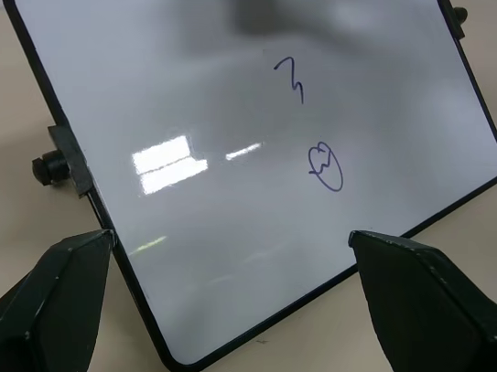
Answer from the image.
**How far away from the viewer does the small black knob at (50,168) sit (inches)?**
Around 6.0 in

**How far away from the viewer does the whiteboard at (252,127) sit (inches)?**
Around 7.6 in

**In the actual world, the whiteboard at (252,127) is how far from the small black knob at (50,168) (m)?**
Around 0.103 m

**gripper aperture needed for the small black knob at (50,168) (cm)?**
Around 1.5 cm

